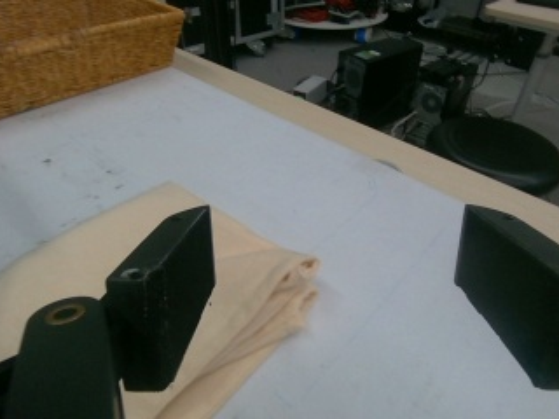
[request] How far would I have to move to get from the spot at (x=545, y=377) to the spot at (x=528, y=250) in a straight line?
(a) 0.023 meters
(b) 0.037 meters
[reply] (a) 0.023 meters
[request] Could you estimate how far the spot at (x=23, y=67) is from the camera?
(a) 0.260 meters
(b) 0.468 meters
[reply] (b) 0.468 meters
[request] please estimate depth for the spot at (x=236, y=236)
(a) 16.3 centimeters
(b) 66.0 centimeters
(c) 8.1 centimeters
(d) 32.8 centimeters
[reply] (d) 32.8 centimeters
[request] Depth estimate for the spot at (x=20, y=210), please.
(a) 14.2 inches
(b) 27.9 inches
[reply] (a) 14.2 inches
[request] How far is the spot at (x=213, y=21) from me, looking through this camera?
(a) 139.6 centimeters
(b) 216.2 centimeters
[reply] (a) 139.6 centimeters
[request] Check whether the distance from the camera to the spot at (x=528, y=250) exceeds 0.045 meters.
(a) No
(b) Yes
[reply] (b) Yes
